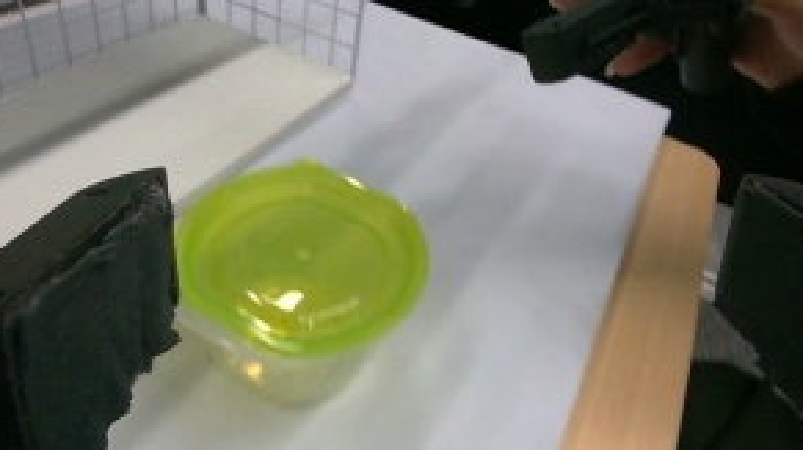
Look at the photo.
Query: Not the length, the width: how wide is the lid (inches)?
Result: Approximately 3.9 inches.
Query: What distance is the lid from the camera at (inches)?
Result: Approximately 10.1 inches.
